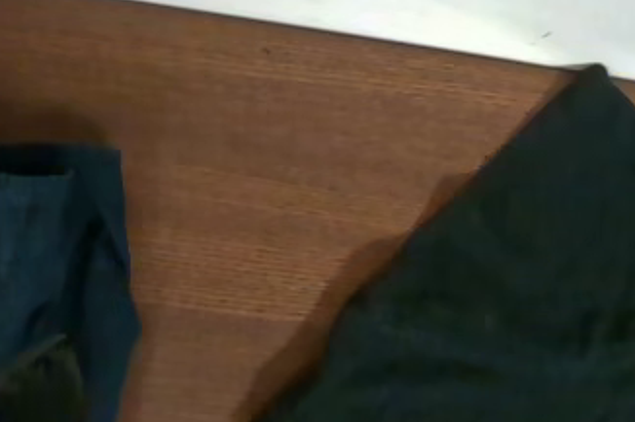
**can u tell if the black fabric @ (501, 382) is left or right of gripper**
right

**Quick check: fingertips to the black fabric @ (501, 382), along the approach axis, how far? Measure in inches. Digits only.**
6.0

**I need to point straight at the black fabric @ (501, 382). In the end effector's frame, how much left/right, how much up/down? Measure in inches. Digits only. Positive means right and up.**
(2.1, -6.6)

